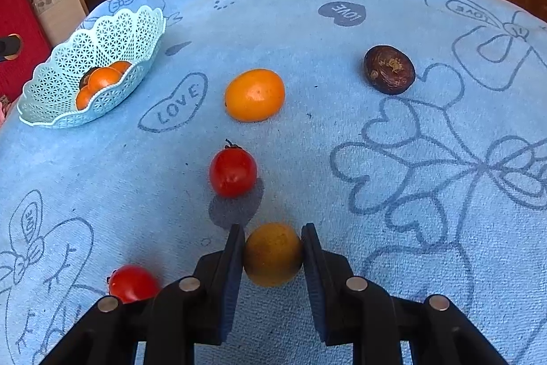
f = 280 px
**From this camera angle, which side of the orange kumquat should you avoid searching to find the dark brown fruit at pixel (389,70): left or right? Format: JSON**
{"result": "left"}

**In a horizontally flipped copy of this photo, is the dark brown fruit at pixel (389,70) to the right or left of the brownish-yellow round fruit at pixel (273,255)? Format: JSON**
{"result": "left"}

**With y measured upward from the image's bottom edge, is the y of the brownish-yellow round fruit at pixel (273,255) less than the y of the dark brown fruit at pixel (389,70)? Format: JSON**
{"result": "yes"}

**To push the basket at pixel (53,91) off the nearer of the photo's left and right edges, which side of it do I poke, left or right? Format: JSON**
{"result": "right"}

